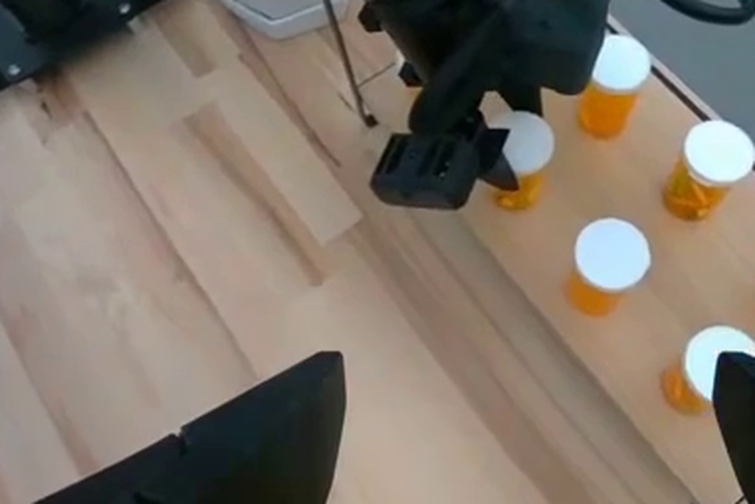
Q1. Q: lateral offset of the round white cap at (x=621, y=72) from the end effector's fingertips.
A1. 3.4 inches right.

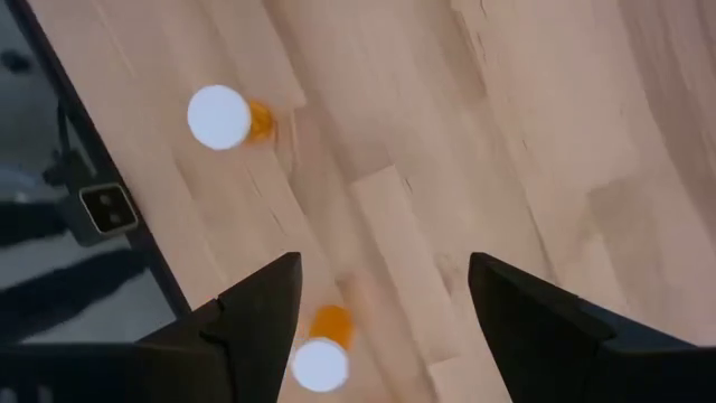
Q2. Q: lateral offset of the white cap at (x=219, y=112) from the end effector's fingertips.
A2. 4.2 inches left.

